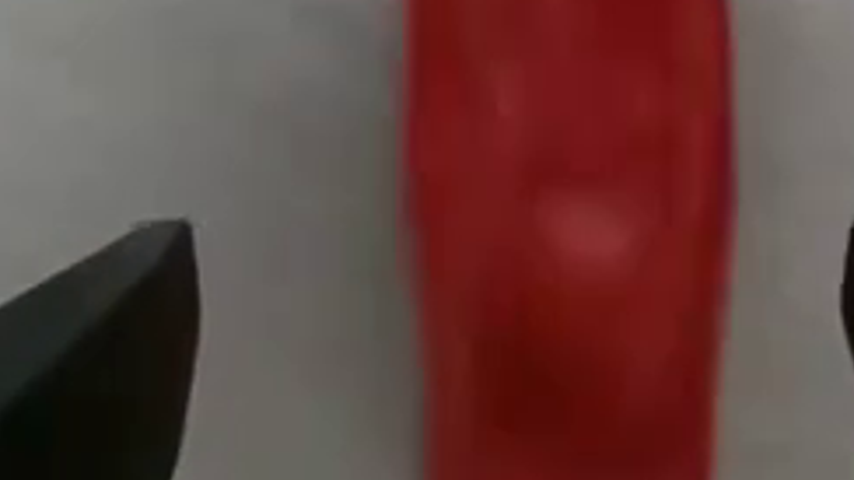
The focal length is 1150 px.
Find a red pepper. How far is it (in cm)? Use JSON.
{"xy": [568, 183], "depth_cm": 12.5}
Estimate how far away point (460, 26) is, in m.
0.126
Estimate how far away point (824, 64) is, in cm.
15.9
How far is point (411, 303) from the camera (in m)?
0.167
